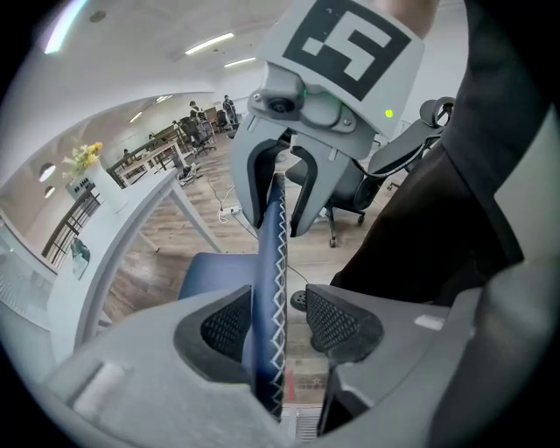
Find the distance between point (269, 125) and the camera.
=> I'd say 11 centimetres.
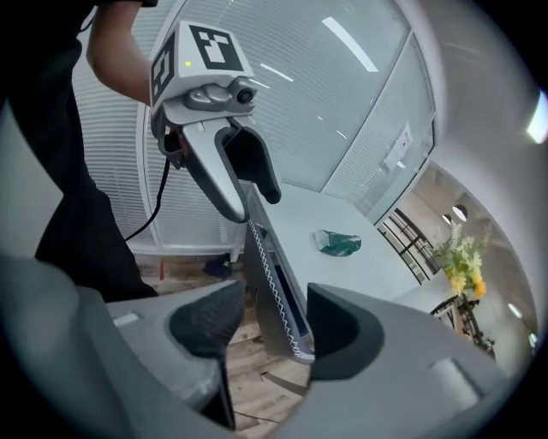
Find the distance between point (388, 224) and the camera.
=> I'd say 257 centimetres.
